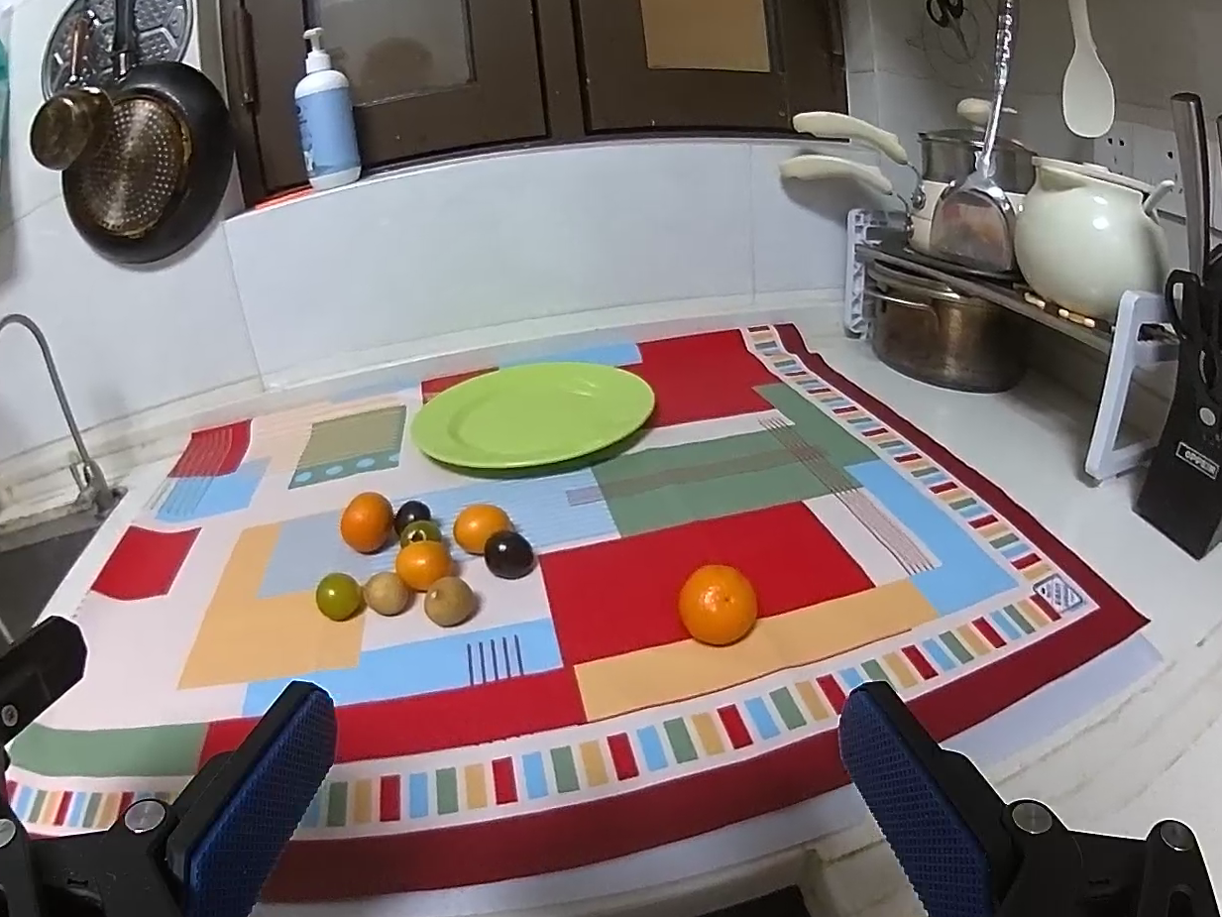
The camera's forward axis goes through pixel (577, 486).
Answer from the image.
where is the soap bottle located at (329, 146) relative to the camera? answer as x, y, z in millimetres, using x right, y down, z forward. -> (-268, -369, 510)
